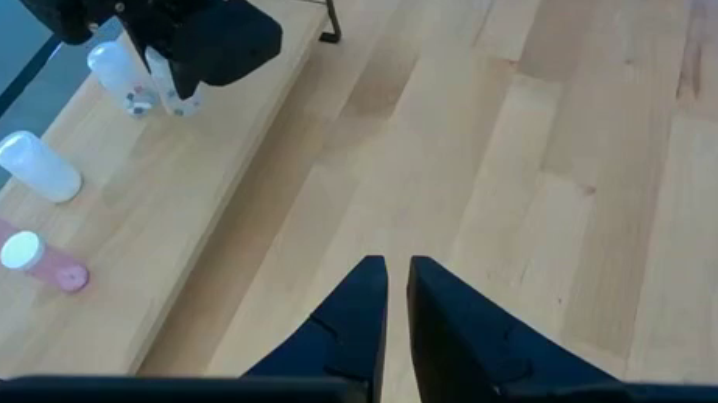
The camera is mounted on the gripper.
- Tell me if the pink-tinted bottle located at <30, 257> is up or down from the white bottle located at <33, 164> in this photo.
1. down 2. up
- 1
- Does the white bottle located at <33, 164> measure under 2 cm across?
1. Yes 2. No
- 2
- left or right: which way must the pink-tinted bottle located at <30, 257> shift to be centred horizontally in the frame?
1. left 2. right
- 2
